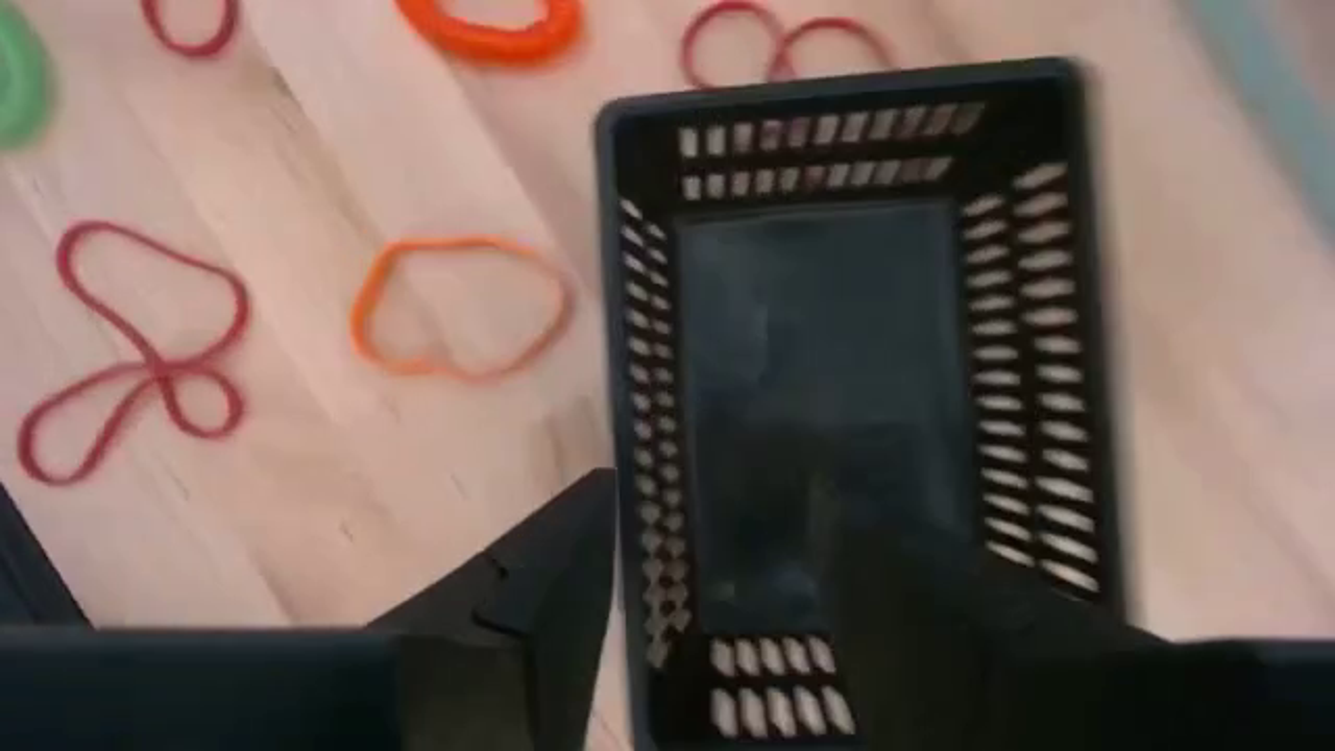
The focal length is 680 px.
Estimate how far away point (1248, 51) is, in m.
0.202
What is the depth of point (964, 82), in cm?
14.4
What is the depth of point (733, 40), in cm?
20.8
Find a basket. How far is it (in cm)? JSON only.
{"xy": [856, 334], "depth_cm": 20.6}
